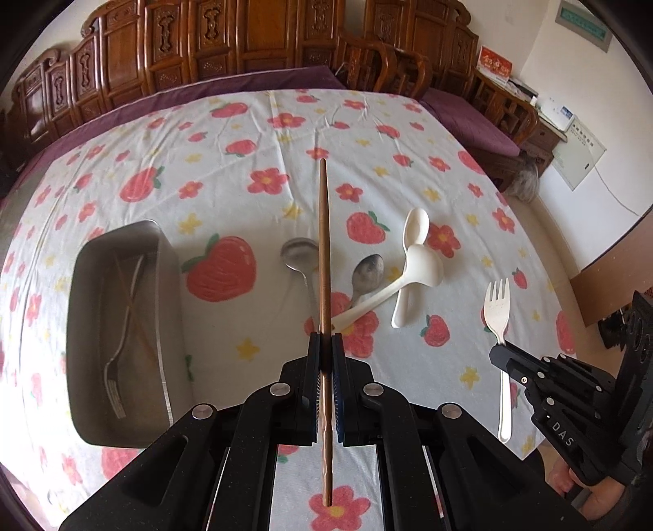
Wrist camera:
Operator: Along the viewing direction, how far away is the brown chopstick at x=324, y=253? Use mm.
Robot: Looks like 137 mm.
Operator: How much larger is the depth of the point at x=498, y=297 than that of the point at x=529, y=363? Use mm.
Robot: Roughly 32 mm.
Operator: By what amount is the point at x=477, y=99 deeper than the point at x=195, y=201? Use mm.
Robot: It's 670 mm farther away.
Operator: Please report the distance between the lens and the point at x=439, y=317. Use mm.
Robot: Roughly 251 mm from the viewpoint.
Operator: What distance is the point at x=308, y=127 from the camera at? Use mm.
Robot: 389 mm from the camera.
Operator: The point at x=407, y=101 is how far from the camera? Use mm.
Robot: Roughly 531 mm.
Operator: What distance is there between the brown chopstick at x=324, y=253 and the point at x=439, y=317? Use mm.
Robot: It comes to 178 mm.
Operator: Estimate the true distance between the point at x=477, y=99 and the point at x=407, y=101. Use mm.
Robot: That's roughly 932 mm.
